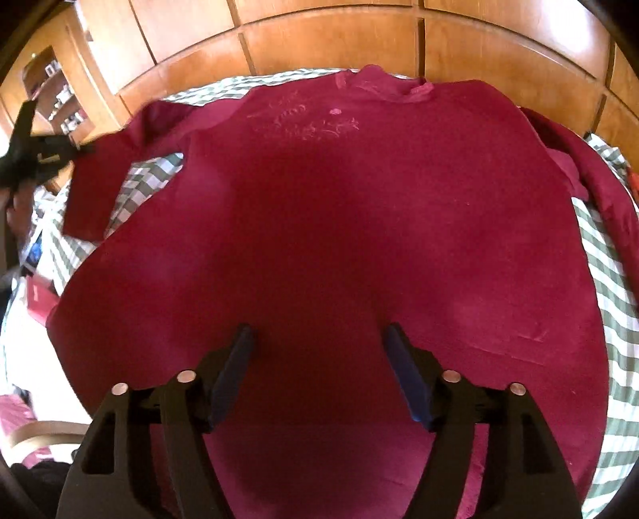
Operator: Based on this photo, what's the distance between the surface at column 221, row 368 and the surface at column 394, row 442?
Robot: From the surface at column 221, row 368 to the surface at column 394, row 442 it is 0.084 metres.
Operator: Based on this photo, what's the distance between the surface at column 265, row 170 and the surface at column 456, row 160?
Robot: From the surface at column 265, row 170 to the surface at column 456, row 160 it is 0.165 metres.
Operator: Based on this photo, what's the distance between the surface at column 421, row 450 and the surface at column 232, row 86?
Robot: From the surface at column 421, row 450 to the surface at column 232, row 86 it is 0.632 metres.
